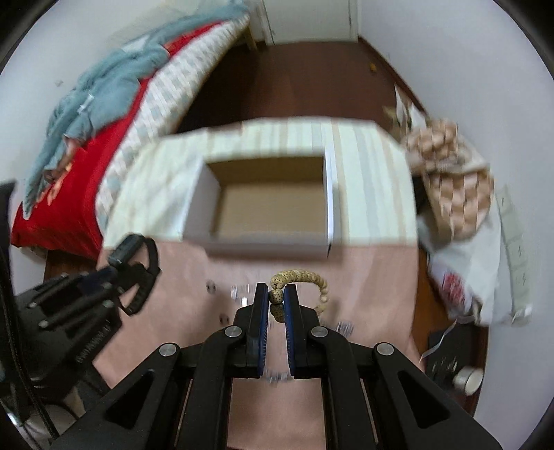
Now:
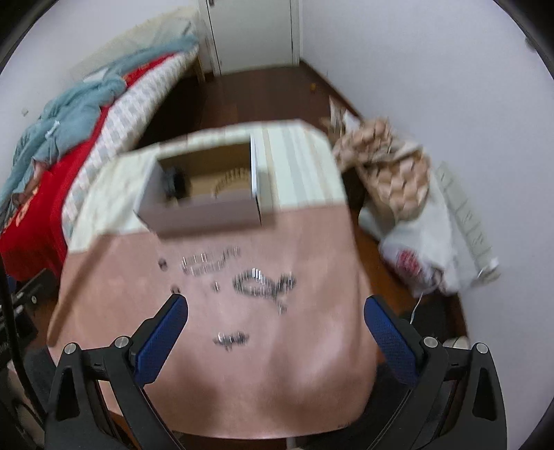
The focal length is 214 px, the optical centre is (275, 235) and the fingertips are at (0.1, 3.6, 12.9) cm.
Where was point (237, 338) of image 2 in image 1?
[284, 377]
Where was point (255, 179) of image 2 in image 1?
[331, 219]
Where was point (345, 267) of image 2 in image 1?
[403, 320]
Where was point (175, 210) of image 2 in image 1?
[231, 240]
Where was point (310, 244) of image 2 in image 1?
[374, 290]
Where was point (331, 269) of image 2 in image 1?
[389, 321]
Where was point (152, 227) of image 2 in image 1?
[200, 244]
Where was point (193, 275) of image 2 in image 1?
[245, 305]
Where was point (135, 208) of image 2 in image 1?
[182, 227]
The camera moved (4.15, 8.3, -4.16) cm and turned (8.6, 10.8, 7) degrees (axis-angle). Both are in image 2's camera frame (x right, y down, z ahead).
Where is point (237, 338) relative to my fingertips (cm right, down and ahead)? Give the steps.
Same point in image 1: (284, 377)
Lens distortion: too large to triangulate
Depth ≈ 24.2 cm
Right of the camera ≈ -4.7 cm
Down from the camera ≈ 12.9 cm
Offset = (right, down, depth) - fingertips = (-4.7, 12.9, 24.2) - (0.1, 3.6, 12.9) = (-4.8, 9.3, 11.3) cm
Is that point where the fingertips would close? no
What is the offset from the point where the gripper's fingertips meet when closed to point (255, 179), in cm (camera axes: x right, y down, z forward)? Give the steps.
Same point in image 1: (331, 219)
Lens distortion: small
Without the rotation = (331, 219) rotated by (-8.6, -10.8, -7) degrees = (289, 247)
Parallax in y = 247 - 179 = 68 px
Pixels from centre = 247 - 235 = 12 px
Depth = (focal length · move down - pixels from centre · move ahead) / parallax = (214 · 8.3 - 12 · (-4.16)) / 68 = (1776.2 - (-49.92)) / 68 = 1826.12 / 68 = 26.9 cm
Right of the camera ≈ -2.6 cm
Down from the camera ≈ -7.2 cm
Offset = (right, down, depth) - fingertips = (-2.6, -7.2, 26.9) - (0.1, 3.6, 12.9) = (-2.7, -10.8, 14.0) cm
Is that point where the fingertips would close? no
